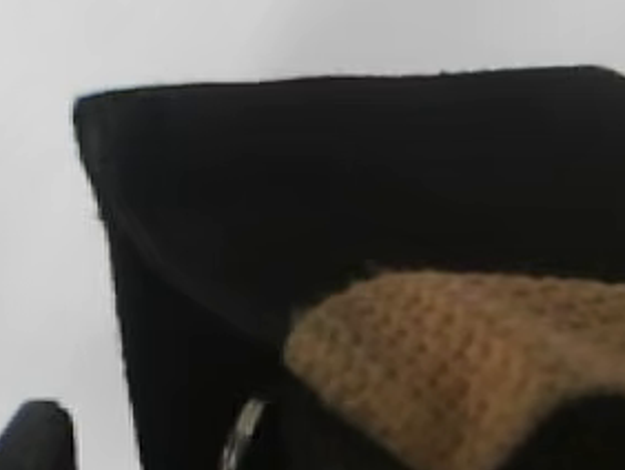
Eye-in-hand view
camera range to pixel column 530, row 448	4.5 inches
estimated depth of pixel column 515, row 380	4.6 inches
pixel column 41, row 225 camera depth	16.4 inches
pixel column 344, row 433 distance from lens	4.2 inches
